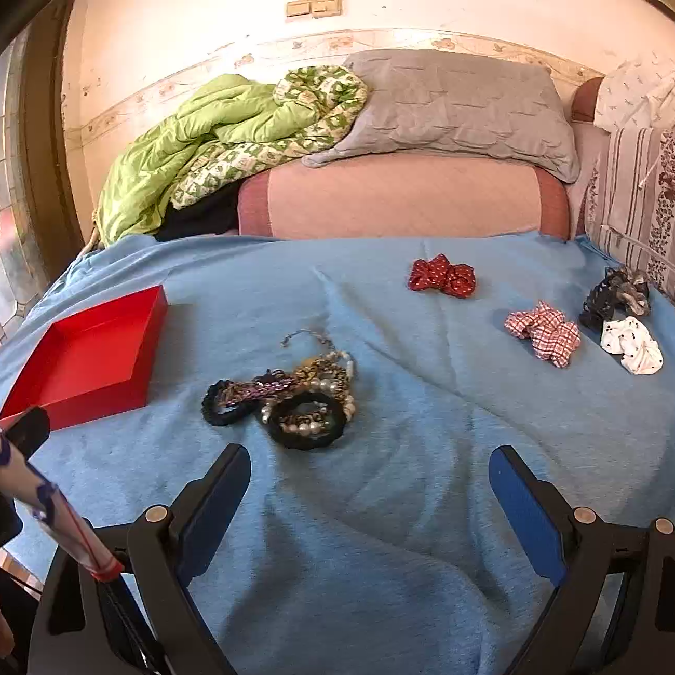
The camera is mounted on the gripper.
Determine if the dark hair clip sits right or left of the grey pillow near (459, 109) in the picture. right
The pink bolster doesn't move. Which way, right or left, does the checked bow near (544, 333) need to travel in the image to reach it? left
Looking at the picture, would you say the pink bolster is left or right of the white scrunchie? left
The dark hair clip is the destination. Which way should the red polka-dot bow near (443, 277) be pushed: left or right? right
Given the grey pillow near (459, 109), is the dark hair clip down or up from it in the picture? down
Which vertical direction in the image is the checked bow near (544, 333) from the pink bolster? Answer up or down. down
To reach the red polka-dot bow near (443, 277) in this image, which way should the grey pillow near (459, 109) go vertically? down
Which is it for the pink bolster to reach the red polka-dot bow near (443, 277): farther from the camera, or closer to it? closer
